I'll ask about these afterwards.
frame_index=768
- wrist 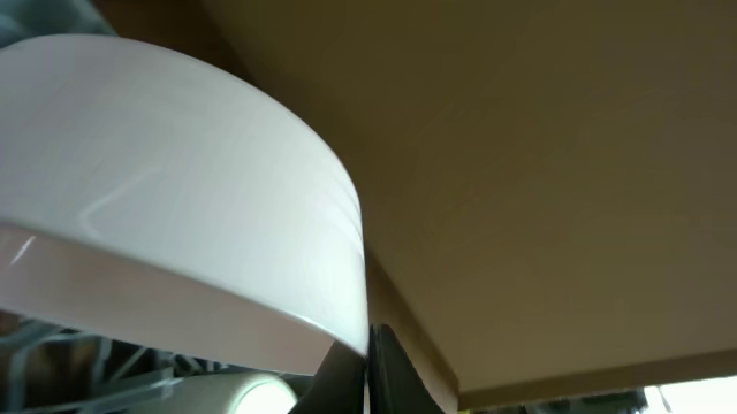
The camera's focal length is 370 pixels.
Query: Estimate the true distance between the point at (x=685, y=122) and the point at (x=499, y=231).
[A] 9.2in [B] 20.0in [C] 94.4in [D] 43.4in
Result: [A]
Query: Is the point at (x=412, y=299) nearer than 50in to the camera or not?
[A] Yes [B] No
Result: [A]
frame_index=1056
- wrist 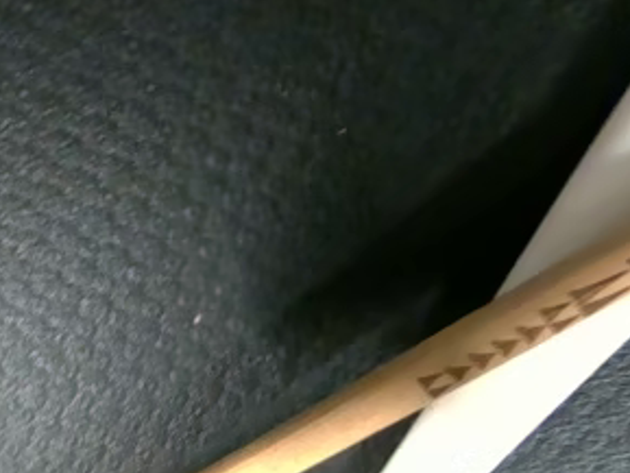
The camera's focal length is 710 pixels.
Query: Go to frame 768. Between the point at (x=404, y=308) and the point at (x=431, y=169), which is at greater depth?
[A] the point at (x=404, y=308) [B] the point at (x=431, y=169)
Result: [A]
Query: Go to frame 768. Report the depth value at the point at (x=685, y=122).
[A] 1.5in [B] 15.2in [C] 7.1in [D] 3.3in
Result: [B]
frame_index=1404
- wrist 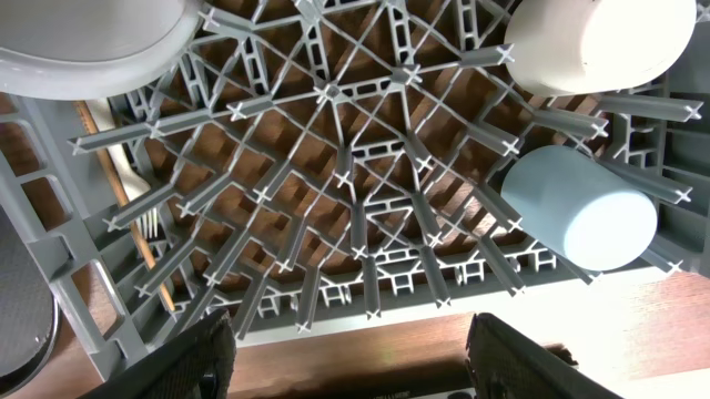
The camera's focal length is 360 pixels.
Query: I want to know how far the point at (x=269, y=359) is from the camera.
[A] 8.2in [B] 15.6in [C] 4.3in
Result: [B]
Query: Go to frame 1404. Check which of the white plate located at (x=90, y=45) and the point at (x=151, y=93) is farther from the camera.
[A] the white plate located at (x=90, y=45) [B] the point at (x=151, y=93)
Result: [B]
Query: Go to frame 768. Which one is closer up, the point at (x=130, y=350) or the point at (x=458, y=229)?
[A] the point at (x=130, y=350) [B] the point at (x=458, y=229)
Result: [A]
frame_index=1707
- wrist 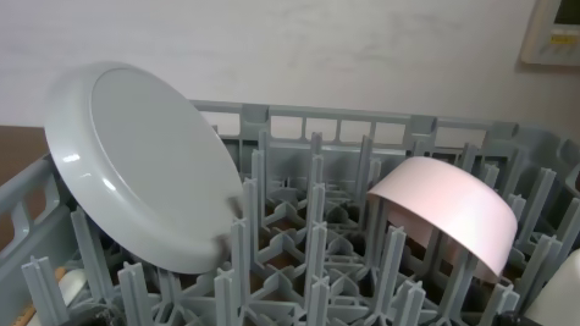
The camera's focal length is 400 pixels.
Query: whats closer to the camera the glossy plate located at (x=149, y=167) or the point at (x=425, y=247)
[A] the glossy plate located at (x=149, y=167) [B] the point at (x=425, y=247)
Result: [A]
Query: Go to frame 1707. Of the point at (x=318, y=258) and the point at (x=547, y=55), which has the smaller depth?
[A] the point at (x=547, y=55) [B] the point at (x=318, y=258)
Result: [B]
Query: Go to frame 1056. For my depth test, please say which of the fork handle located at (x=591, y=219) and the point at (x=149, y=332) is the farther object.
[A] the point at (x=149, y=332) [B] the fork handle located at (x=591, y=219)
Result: [A]
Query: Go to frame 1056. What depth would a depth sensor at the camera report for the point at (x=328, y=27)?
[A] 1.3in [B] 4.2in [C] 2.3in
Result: [B]
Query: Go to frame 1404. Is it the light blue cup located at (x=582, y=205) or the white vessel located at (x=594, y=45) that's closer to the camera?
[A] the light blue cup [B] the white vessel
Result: [B]
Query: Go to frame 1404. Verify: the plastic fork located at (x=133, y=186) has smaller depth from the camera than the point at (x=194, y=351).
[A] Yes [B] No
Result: [B]
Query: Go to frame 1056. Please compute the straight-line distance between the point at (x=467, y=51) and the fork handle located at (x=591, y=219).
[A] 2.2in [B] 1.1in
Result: [B]
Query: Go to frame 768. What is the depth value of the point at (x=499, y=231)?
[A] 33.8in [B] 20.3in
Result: [B]
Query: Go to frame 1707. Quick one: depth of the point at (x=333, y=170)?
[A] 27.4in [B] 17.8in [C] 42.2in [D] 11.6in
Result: [B]
